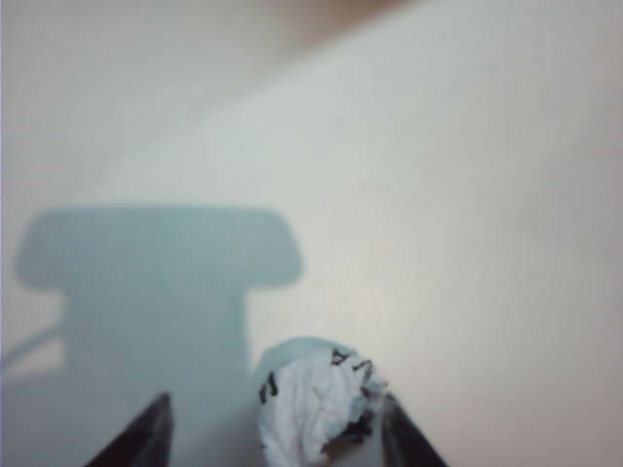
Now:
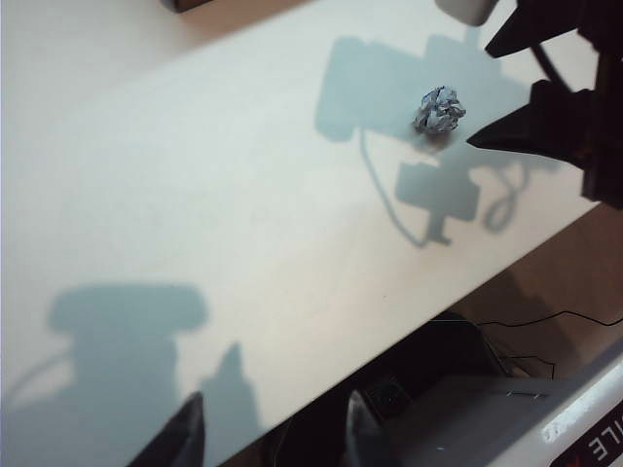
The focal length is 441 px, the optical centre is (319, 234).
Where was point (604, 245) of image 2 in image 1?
out of view
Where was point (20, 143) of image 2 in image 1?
[0, 261]
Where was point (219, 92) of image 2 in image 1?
[398, 131]
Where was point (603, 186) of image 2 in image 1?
moved
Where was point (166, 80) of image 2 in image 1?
[291, 109]
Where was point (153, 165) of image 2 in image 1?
[268, 300]
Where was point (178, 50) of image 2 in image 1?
[313, 41]
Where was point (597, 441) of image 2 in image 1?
out of view
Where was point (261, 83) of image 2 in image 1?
[484, 105]
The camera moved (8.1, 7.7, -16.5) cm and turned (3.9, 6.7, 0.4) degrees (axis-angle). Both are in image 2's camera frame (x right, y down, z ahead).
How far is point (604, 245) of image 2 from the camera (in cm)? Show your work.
In image 1: out of view, so can't triangulate
Estimated depth: about 117.5 cm
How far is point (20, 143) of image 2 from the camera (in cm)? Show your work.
In image 1: (0, 261)
Lens distortion: small
Corrected for the turn = (0, 261) rotated by (-3.9, -6.7, -0.4) degrees = (-89, 298)
Disparity in y = 298 - 143 = 155 px
Pixels from centre = 298 - 234 = 64 px
Depth = (focal length * move down - pixels from centre * move ahead) / disparity = (441 * 7.7 - 64 * (-16.5)) / 155 = (3395.7 - (-1056)) / 155 = 4451.7 / 155 = 28.7 cm
